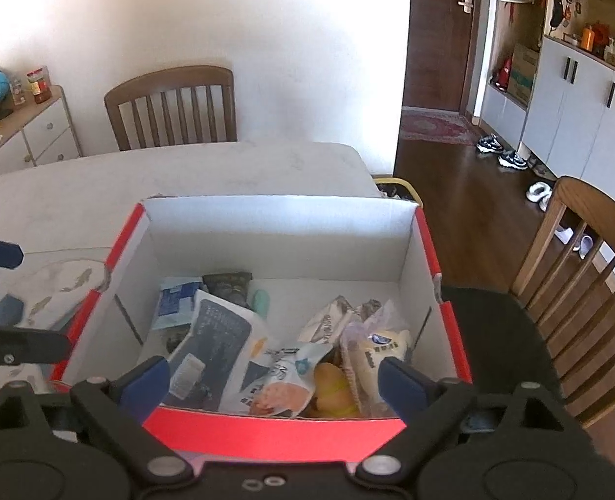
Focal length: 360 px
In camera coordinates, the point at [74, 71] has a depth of 105.9 cm.
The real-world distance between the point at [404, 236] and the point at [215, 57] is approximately 108.5 cm.
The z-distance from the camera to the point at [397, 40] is 111.0 cm.
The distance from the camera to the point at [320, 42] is 111.5 cm.
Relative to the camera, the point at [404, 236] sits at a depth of 36.7 cm.
